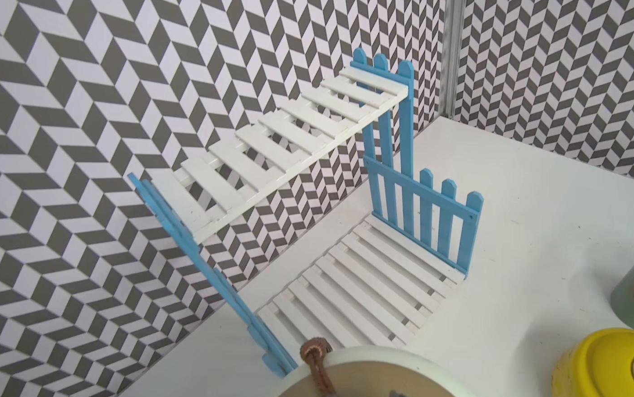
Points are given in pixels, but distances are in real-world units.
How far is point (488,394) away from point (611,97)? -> around 59.4 centimetres
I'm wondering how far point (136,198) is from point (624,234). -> around 75.1 centimetres
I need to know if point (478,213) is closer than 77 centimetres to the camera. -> yes
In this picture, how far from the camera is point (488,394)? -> around 34.9 centimetres
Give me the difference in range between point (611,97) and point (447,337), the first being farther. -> around 14.9 centimetres
